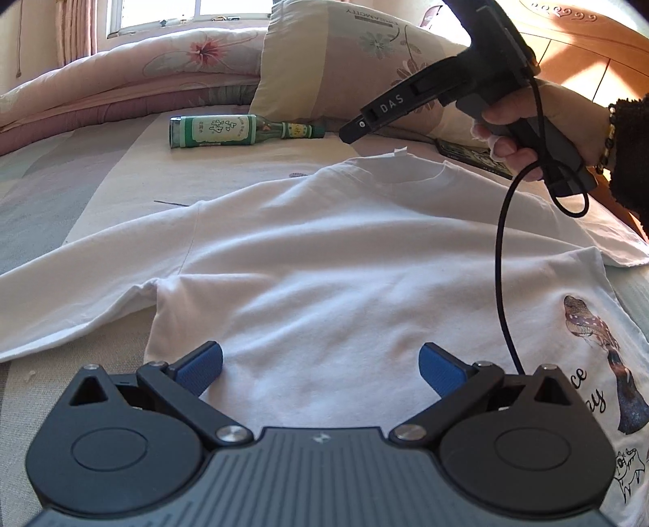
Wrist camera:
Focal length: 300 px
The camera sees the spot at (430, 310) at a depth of 19.9 centimetres.
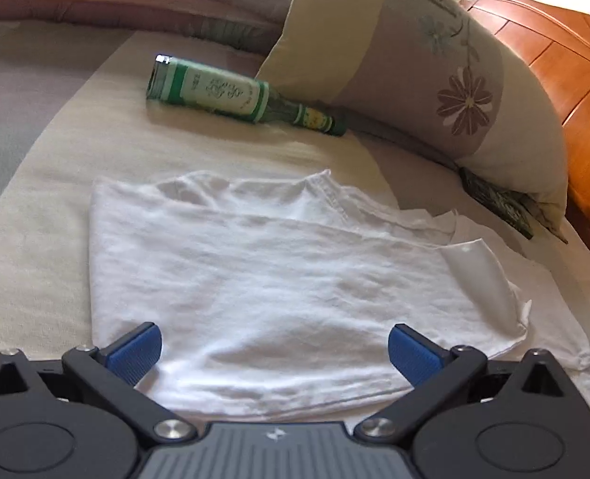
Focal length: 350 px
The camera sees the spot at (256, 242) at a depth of 23.5 centimetres.
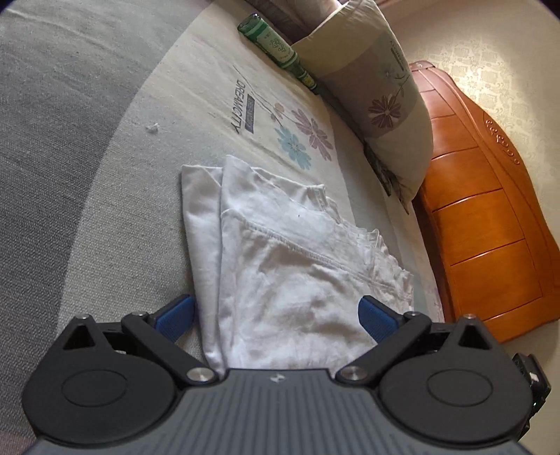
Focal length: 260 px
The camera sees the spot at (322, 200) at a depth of 32.5 centimetres.
